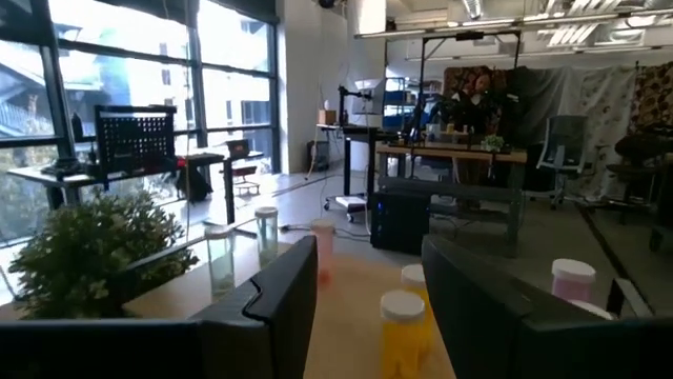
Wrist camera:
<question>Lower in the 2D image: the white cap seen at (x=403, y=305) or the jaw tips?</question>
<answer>the white cap seen at (x=403, y=305)</answer>
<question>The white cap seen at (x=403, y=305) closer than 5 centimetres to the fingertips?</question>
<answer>no</answer>
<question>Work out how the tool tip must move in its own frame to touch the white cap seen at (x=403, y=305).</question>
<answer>2.5 centimetres right, 7.9 centimetres down, 7.0 centimetres forward</answer>
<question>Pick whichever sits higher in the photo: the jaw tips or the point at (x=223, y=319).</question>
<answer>the jaw tips</answer>
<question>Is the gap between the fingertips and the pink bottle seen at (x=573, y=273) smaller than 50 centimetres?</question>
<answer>yes</answer>
